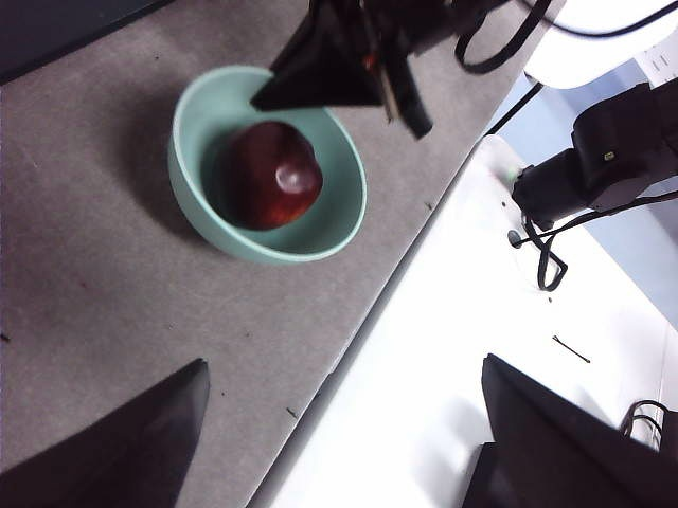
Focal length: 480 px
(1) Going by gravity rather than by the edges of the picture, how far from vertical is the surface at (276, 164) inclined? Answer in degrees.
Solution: 65
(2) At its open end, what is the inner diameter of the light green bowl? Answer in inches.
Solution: 4.4
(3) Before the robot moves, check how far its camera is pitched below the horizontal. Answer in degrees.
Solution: 53
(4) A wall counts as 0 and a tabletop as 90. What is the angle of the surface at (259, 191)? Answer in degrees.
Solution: 36
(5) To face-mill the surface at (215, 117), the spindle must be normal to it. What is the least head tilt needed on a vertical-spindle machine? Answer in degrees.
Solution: 58
